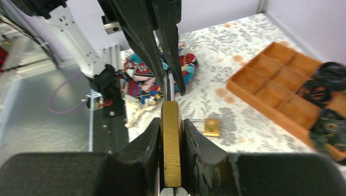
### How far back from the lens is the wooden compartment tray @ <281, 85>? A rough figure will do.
Looking through the camera, the wooden compartment tray @ <281, 85> is about 58 centimeters away.

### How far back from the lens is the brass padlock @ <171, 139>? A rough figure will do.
Looking through the camera, the brass padlock @ <171, 139> is about 10 centimeters away.

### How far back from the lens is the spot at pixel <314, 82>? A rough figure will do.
Looking through the camera, the spot at pixel <314, 82> is about 50 centimeters away.

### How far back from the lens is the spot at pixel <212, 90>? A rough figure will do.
Looking through the camera, the spot at pixel <212, 90> is about 62 centimeters away.

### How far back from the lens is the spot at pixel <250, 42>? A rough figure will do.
Looking through the camera, the spot at pixel <250, 42> is about 73 centimeters away.

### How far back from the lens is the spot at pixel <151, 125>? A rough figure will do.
Looking through the camera, the spot at pixel <151, 125> is about 12 centimeters away.

